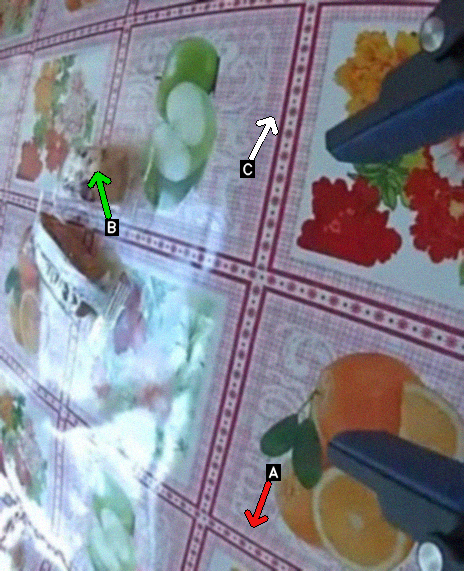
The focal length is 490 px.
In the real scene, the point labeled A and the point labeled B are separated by 0.188 m, point to point.
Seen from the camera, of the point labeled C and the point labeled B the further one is the point labeled B.
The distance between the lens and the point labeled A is 0.202 m.
